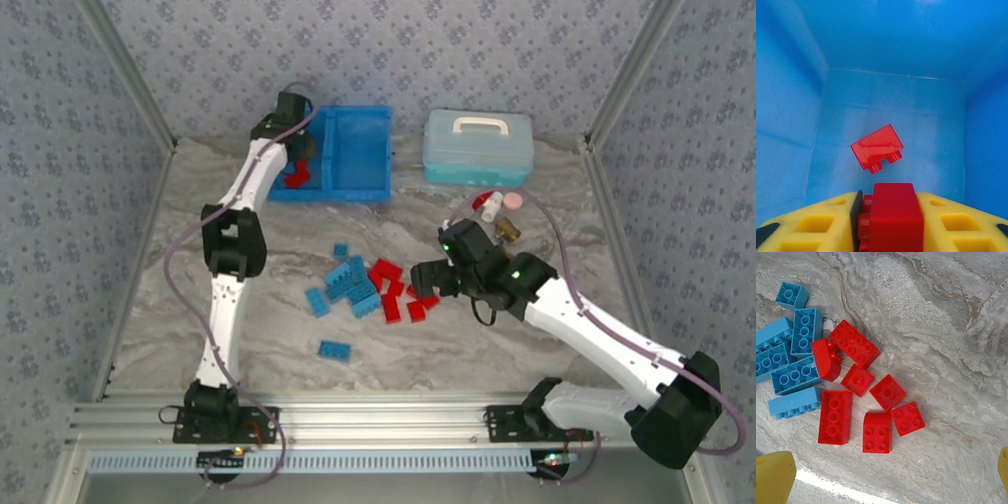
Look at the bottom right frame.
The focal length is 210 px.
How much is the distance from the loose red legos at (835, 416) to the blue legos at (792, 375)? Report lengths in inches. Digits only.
3.1
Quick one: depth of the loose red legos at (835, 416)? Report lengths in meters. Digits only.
0.254
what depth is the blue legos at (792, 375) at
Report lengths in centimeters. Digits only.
26.7
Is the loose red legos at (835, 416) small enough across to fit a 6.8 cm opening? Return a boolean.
True
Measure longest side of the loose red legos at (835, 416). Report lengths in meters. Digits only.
0.064
